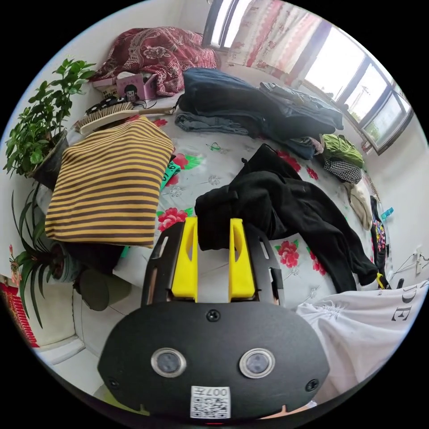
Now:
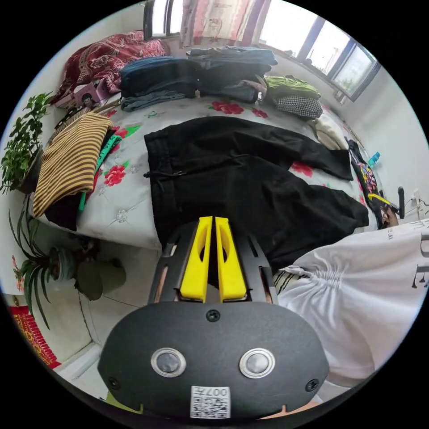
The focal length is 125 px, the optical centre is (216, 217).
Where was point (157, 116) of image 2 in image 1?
[221, 152]
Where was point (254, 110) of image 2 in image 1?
[307, 168]
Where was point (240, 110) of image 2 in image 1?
[298, 167]
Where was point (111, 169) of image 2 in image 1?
[168, 212]
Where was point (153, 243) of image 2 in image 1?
hidden
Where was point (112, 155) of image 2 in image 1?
[169, 189]
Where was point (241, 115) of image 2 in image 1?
[299, 174]
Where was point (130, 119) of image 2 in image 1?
[188, 142]
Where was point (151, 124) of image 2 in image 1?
[216, 161]
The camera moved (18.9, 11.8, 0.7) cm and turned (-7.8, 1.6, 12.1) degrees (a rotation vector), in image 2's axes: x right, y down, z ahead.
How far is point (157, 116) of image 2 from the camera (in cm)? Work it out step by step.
Same point in image 1: (221, 152)
Lens distortion: too large to triangulate
Estimated depth: about 36.8 cm
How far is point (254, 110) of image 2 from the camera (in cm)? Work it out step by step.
Same point in image 1: (307, 168)
Lens distortion: too large to triangulate
Estimated depth: about 45.6 cm
